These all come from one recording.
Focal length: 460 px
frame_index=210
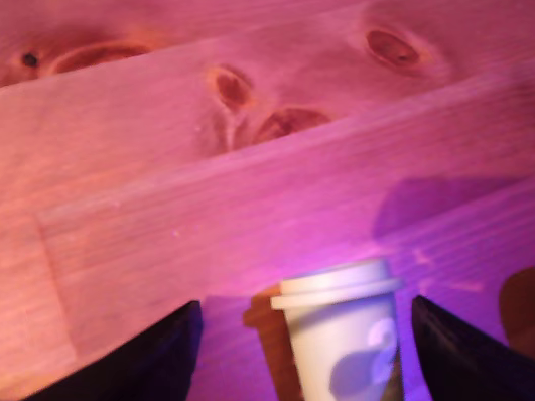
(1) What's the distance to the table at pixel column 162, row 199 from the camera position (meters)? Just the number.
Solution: 0.147
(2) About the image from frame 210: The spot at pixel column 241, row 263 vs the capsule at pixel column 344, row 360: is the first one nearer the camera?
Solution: No
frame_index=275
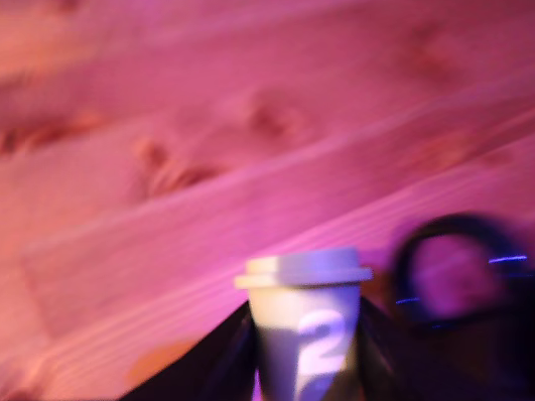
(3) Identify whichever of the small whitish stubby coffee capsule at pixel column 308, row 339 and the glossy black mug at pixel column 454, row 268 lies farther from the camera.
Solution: glossy black mug
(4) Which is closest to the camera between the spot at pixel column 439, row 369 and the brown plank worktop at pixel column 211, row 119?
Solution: spot at pixel column 439, row 369
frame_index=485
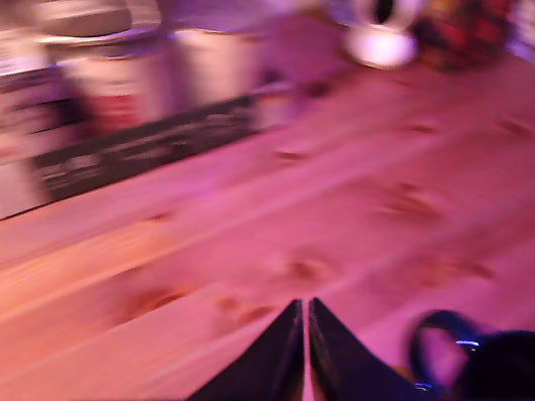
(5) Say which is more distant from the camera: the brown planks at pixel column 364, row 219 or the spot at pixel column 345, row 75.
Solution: spot at pixel column 345, row 75
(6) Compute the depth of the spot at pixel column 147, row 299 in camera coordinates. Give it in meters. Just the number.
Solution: 0.349
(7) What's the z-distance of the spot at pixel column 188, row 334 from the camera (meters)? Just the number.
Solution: 0.328
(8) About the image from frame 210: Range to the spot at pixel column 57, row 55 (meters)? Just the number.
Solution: 0.161
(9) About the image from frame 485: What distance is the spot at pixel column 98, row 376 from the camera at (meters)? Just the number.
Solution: 0.306
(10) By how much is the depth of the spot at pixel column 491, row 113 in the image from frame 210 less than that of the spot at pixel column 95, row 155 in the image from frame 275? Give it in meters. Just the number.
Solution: 0.062
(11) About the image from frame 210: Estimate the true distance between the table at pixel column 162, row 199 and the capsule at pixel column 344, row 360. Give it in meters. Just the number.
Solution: 0.076
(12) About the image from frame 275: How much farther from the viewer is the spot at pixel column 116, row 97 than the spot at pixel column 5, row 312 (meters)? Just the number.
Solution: 0.058
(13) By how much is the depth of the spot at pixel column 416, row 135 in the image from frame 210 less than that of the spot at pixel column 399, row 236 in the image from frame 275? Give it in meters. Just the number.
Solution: 0.085
